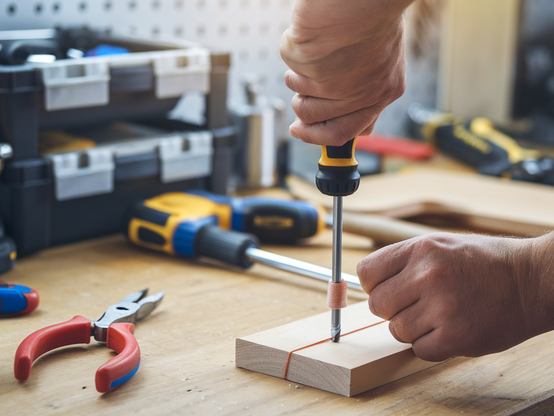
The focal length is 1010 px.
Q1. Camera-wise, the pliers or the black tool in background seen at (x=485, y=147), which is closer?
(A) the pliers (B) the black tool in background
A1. (A)

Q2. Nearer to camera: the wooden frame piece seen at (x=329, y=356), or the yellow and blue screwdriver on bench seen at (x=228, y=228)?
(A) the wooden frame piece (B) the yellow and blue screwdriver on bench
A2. (A)

